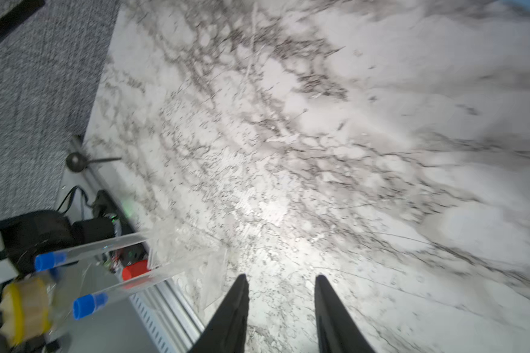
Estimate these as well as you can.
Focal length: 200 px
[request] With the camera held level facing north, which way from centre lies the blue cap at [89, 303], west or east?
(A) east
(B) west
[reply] (B)
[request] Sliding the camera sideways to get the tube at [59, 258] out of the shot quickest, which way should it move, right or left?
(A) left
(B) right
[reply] (B)
